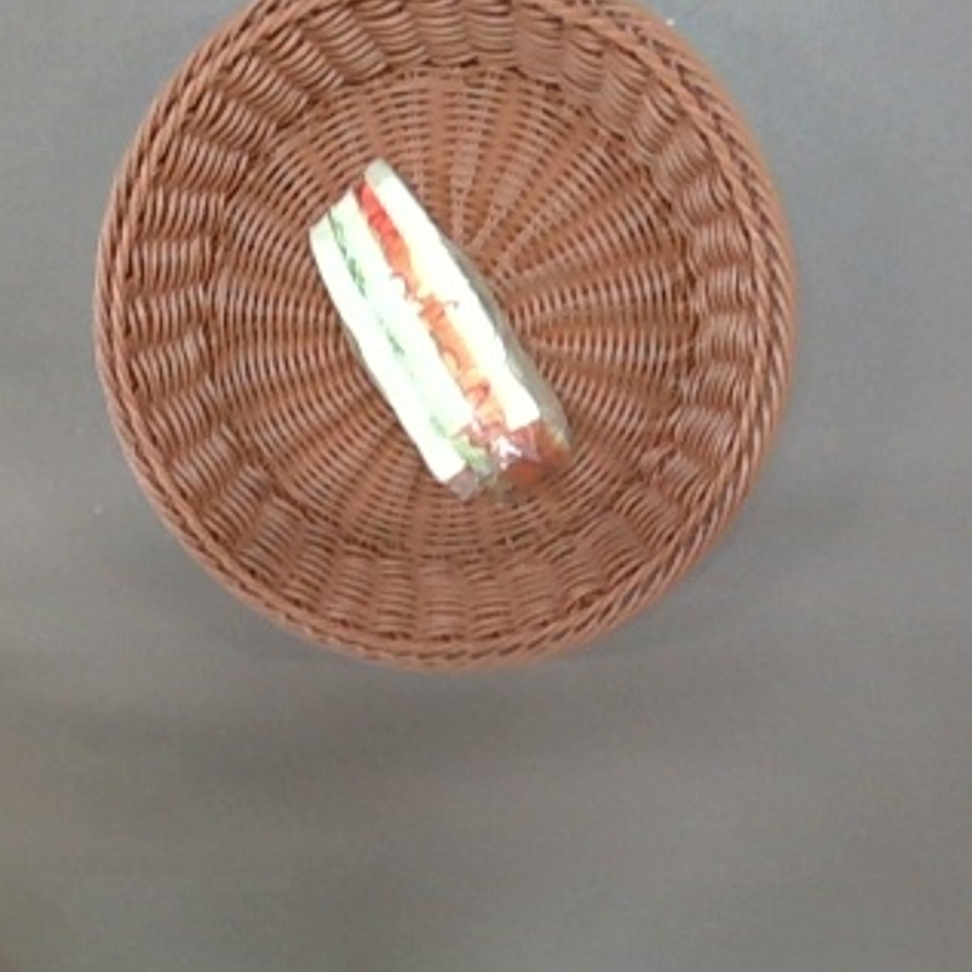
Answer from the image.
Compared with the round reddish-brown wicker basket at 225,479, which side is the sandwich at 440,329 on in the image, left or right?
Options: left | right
right
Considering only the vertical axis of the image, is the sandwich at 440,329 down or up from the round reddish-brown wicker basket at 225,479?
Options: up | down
up
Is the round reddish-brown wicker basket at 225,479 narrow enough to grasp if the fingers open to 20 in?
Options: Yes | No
Yes
